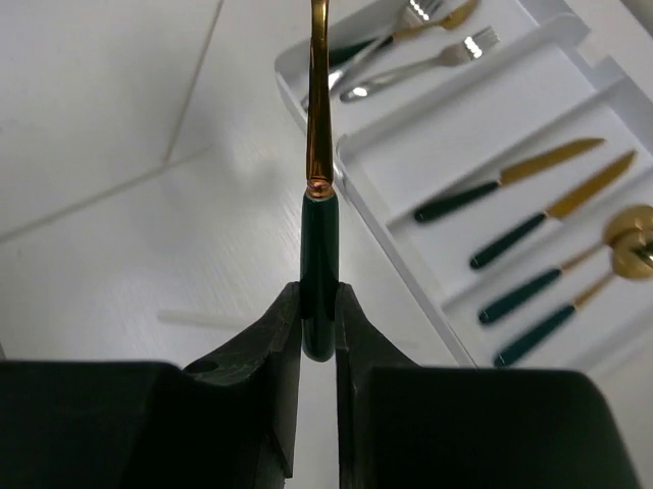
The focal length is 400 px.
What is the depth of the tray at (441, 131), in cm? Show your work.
Physical size ≈ 28.8 cm
Opposite edges: (403, 44), (593, 279)
Size in pixels = √((593 − 403)² + (279 − 44)²) = 302 px
Depth = focal length × physical size / size in pixels = 400 × 28.8 / 302 = 38.1 cm
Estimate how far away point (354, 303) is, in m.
0.12
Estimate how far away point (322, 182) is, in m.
0.12
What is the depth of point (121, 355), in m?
0.35
